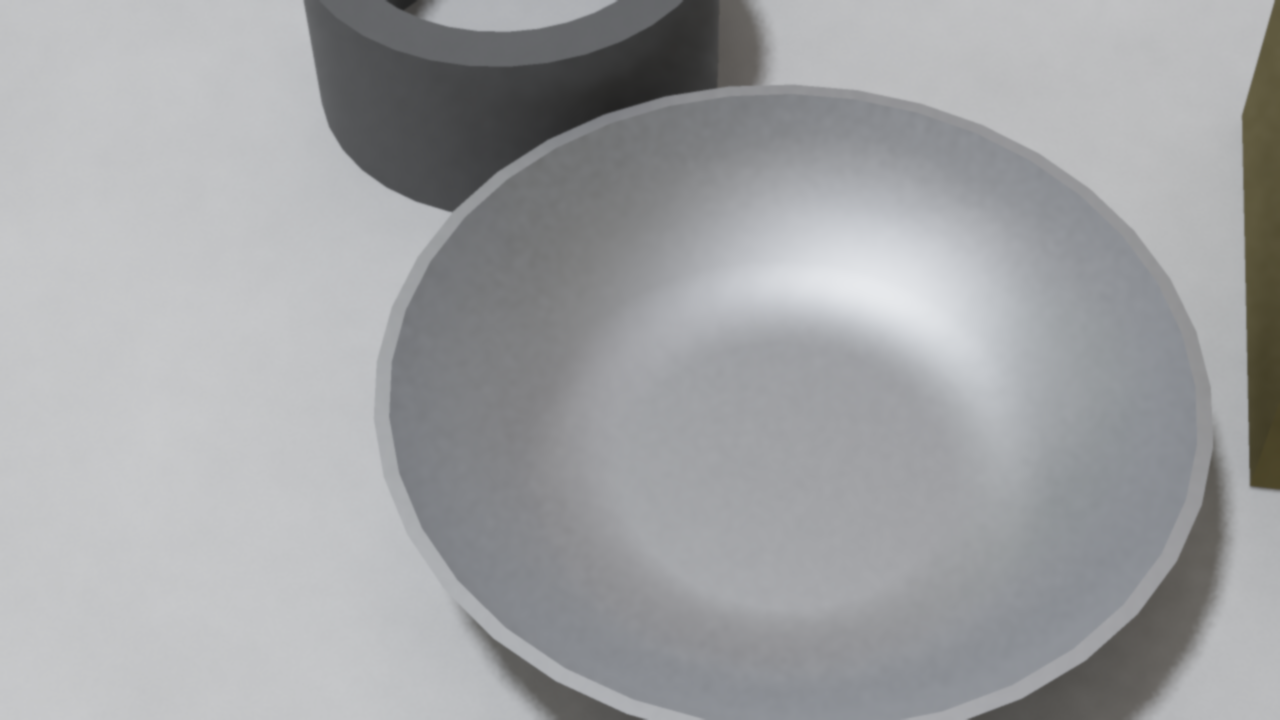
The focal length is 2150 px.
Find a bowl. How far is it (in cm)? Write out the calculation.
Location: (793, 410)
Edge pixels: (374, 402), (1211, 402)
Span in the image = 1211 - 374 = 837 px
True span ≈ 16.3 cm
Depth = focal length × true span / span in the image = 2150 × 16.3 / 837 = 41.9 cm
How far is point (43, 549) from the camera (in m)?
0.44
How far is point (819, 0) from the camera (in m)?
0.55
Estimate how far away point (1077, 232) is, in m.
0.45
